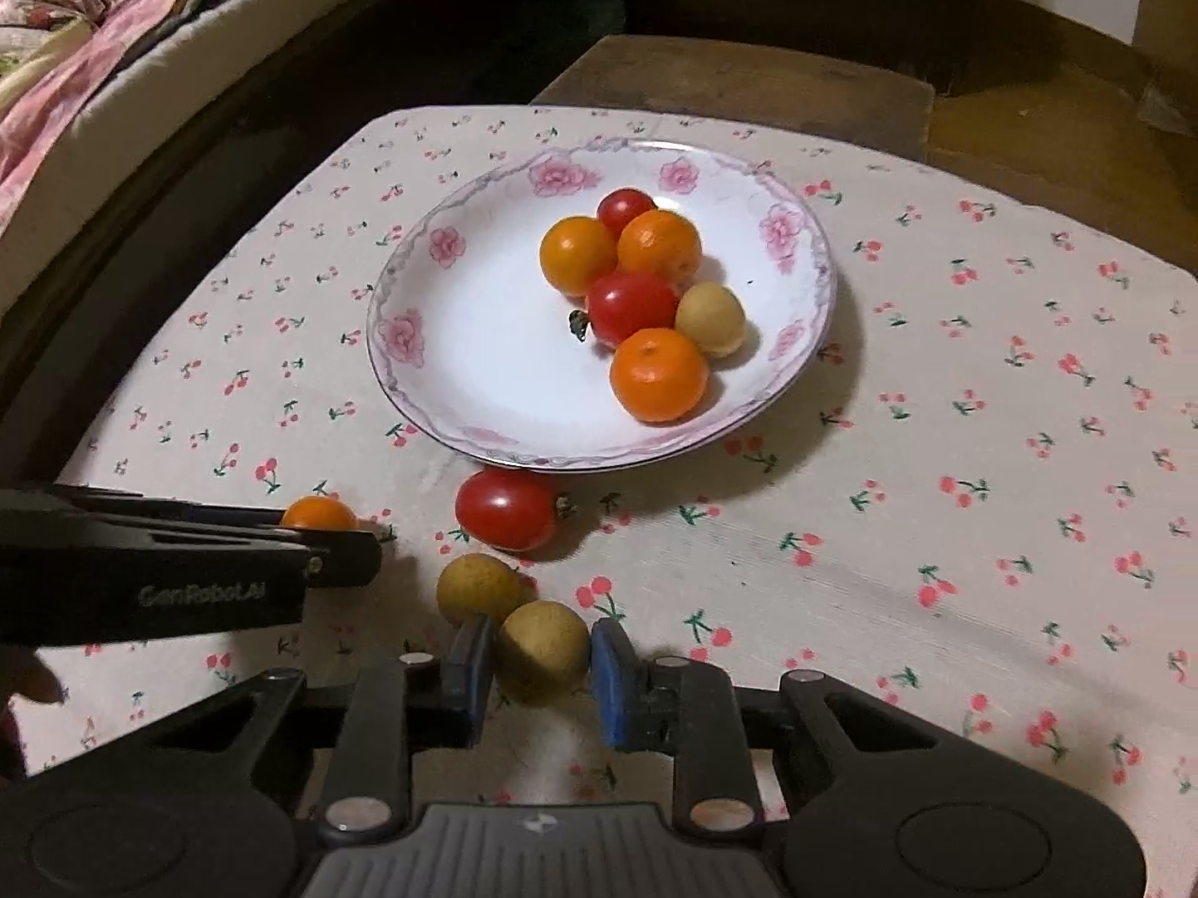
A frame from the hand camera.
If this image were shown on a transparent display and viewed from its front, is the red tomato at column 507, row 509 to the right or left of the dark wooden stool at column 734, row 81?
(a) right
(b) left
b
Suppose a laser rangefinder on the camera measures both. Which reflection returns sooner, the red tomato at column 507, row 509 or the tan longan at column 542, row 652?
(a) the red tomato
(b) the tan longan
b
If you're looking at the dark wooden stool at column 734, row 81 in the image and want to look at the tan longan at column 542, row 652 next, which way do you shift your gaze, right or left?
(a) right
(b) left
b
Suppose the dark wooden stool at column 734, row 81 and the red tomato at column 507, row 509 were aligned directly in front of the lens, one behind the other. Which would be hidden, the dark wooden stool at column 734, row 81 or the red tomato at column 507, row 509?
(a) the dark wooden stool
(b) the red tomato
a
